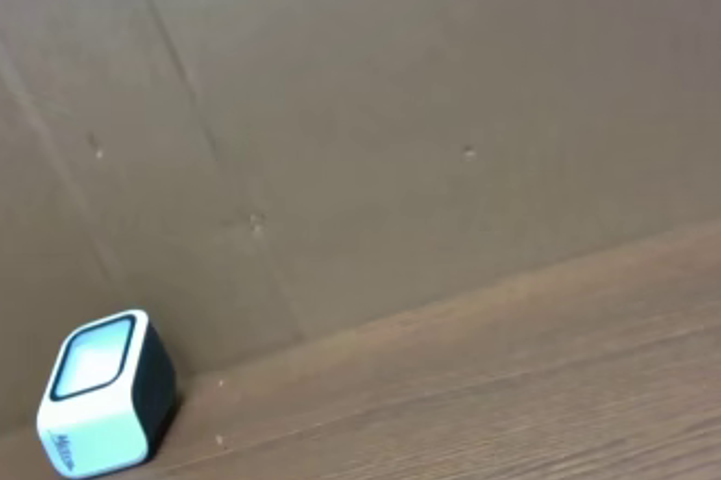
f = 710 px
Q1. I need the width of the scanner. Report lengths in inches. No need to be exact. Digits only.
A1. 5

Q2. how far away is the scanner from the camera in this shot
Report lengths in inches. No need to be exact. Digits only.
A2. 22

